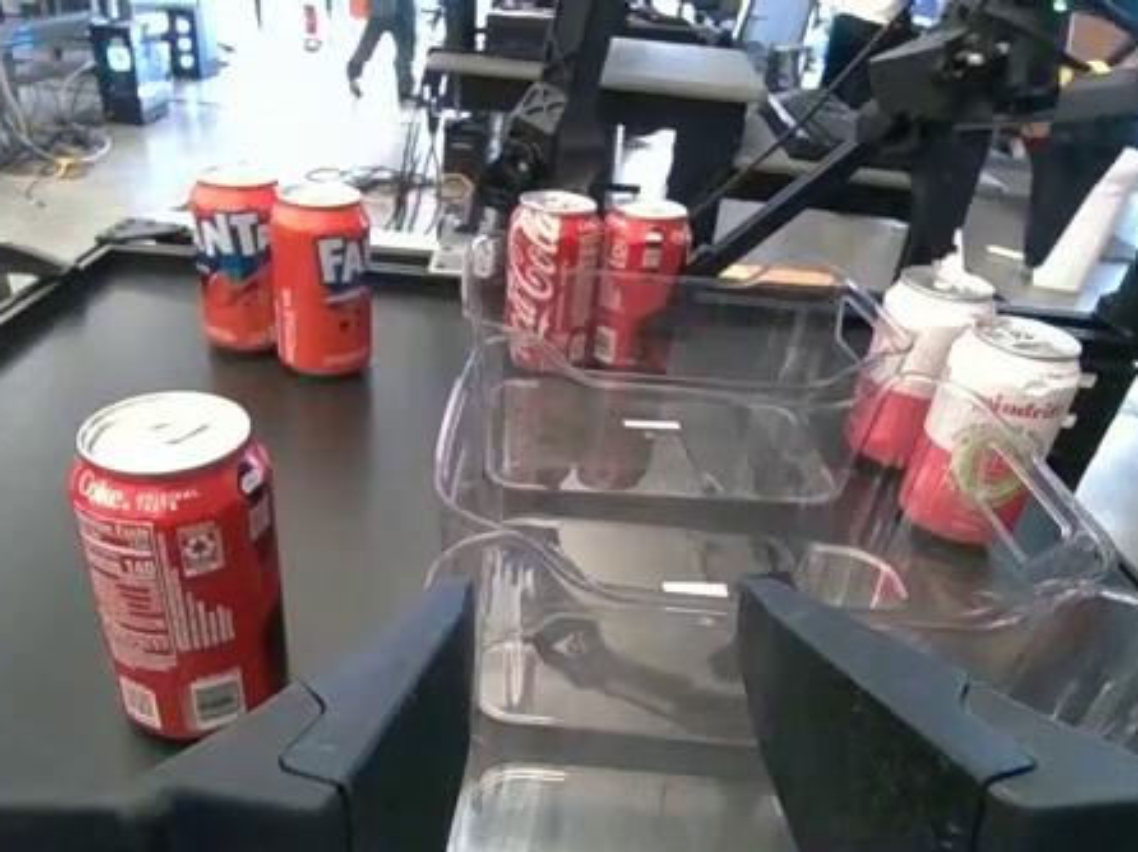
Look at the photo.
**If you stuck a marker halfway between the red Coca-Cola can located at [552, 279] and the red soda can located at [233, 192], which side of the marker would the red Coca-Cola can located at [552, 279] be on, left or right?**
right

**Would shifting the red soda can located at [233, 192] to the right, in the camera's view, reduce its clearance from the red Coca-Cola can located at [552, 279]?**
yes

